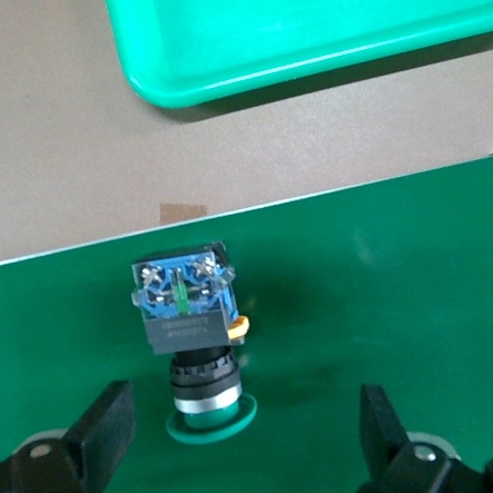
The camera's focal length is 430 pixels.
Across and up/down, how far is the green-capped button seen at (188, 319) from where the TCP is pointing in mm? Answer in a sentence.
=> The end effector points straight at the green-capped button seen at (188, 319) after shifting 22 mm left and 33 mm up.
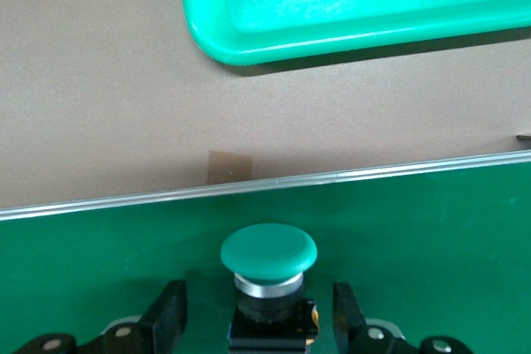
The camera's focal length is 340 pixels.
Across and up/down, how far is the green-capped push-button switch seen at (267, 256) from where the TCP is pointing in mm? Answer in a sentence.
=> The end effector points straight at the green-capped push-button switch seen at (267, 256) after shifting 4 mm right and 32 mm up.
